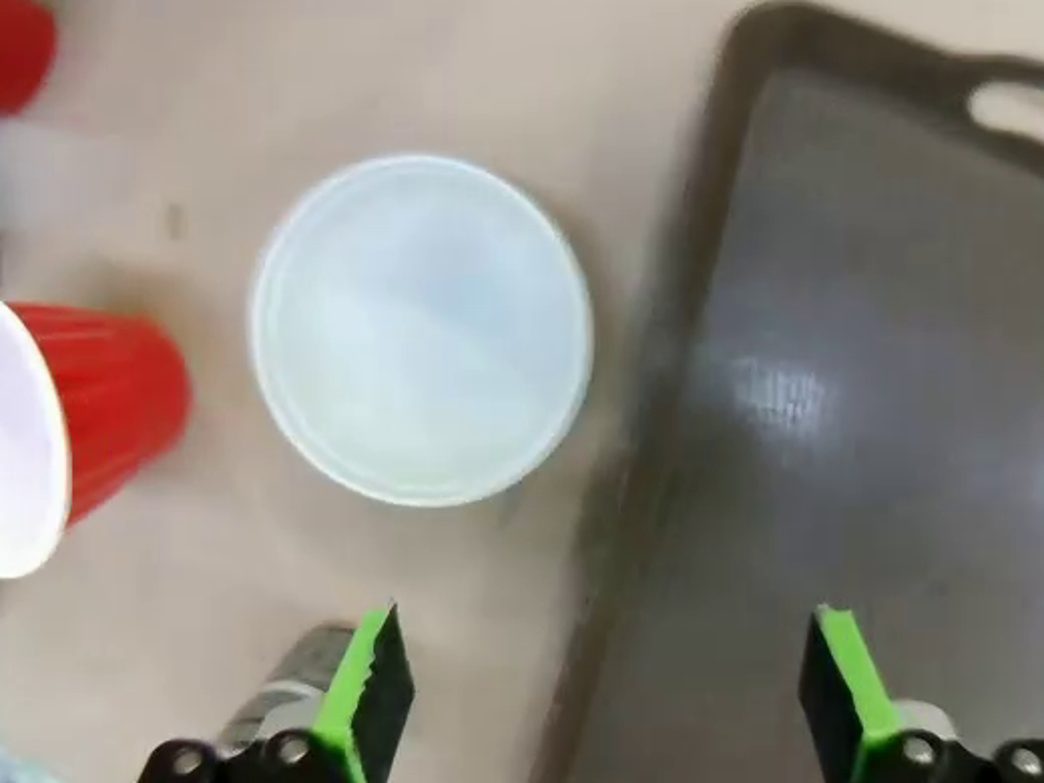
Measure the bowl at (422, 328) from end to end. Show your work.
Real size ≈ 12.8 cm
Endpoints: (420, 155), (420, 506)
Size in pixels = 506 − 155 = 351 px
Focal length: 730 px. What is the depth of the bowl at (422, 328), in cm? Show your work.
Depth = focal length × real size / size in pixels = 730 × 12.8 / 351 = 26.6 cm
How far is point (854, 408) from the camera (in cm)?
27.1
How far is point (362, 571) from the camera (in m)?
0.29
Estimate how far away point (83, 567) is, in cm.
29.7
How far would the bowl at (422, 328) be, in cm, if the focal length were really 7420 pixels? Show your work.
Depth = focal length × real size / size in pixels = 7420 × 12.8 / 351 = 270.6 cm
